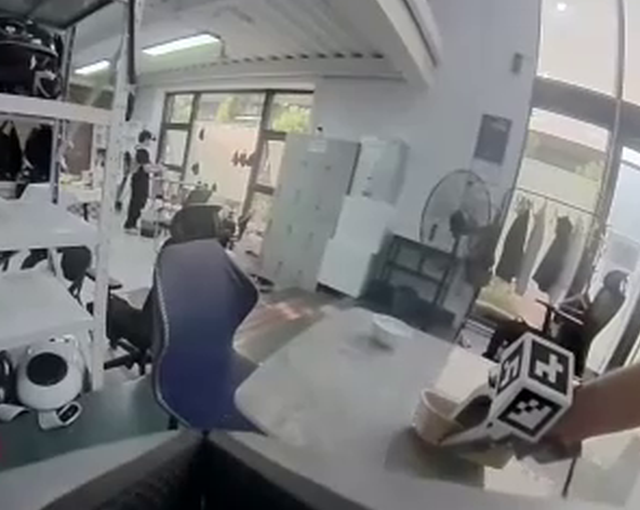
Query: please estimate depth for pixel x=308, y=208
(Unit: m) Tell me briefly.
Result: Roughly 3.93 m.
Query: How far is pixel x=342, y=230 to pixel x=178, y=128? (Unit: m) Tell me briefly.
Result: I get 3.98 m.
Query: Report the depth value at pixel x=178, y=128. (Unit: m) Tell me briefly.
Result: It's about 5.57 m away.
Query: What distance is pixel x=342, y=230 from the camera at? (Unit: m) Tell me briefly.
Result: Pixel x=342, y=230 sits about 3.71 m away.
Query: i need the depth for pixel x=452, y=96
(Unit: m) Tell me briefly.
Result: Roughly 3.59 m from the viewpoint.
